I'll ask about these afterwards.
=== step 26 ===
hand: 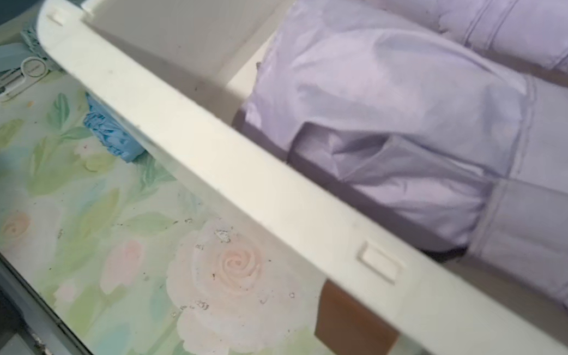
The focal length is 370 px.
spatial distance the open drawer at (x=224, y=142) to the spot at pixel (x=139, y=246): 27.7 centimetres
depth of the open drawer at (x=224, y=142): 9.4 centimetres
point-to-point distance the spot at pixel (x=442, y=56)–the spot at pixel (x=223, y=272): 25.8 centimetres
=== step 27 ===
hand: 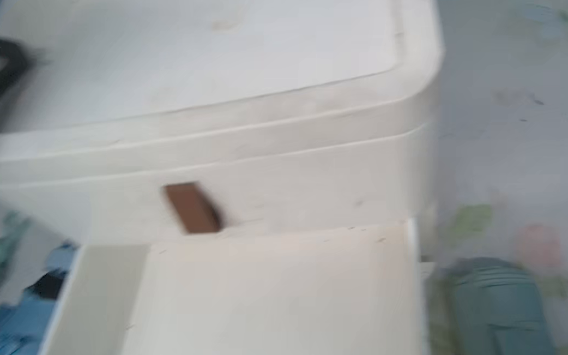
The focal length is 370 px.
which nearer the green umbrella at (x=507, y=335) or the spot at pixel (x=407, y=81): the spot at pixel (x=407, y=81)
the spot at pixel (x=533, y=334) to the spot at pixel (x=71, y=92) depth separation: 3.5 centimetres
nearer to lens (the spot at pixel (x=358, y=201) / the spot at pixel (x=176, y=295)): the spot at pixel (x=358, y=201)
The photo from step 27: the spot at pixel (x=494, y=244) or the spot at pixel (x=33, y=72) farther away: the spot at pixel (x=494, y=244)
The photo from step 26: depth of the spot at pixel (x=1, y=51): 43.4 centimetres
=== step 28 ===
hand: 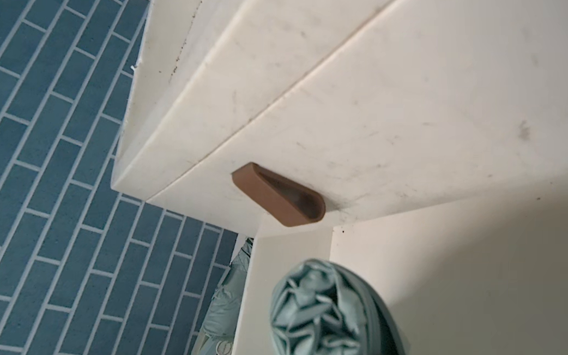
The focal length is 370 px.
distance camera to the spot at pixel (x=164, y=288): 73.2 centimetres
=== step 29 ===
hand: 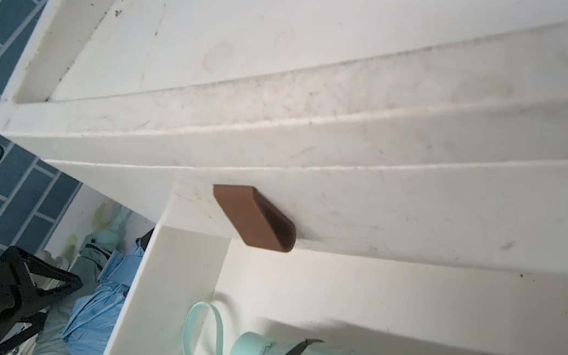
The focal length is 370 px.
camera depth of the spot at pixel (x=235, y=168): 12.4 centimetres
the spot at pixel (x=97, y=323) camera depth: 39.2 centimetres
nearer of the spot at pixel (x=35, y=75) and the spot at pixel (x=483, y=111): the spot at pixel (x=483, y=111)
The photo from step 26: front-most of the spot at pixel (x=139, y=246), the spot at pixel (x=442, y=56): the spot at pixel (x=442, y=56)
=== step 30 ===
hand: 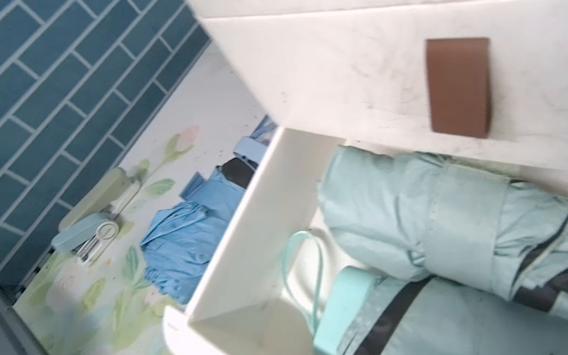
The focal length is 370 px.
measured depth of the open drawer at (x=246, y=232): 22.0 centimetres
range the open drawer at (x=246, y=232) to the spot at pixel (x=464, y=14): 15.9 centimetres
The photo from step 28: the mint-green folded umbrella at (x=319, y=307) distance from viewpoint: 8.9 centimetres
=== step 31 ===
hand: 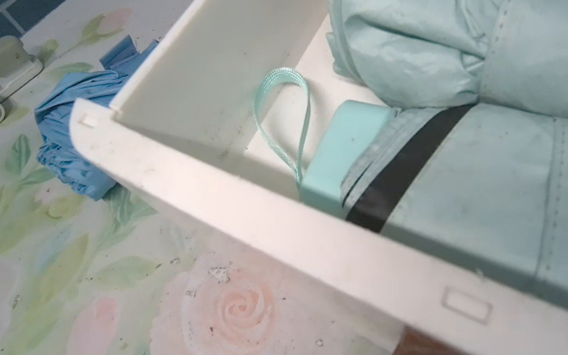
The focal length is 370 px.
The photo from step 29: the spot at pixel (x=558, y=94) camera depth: 6.0 centimetres
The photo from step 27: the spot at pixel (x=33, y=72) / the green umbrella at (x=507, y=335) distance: 38.1 centimetres
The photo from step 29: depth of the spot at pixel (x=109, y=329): 38.9 centimetres
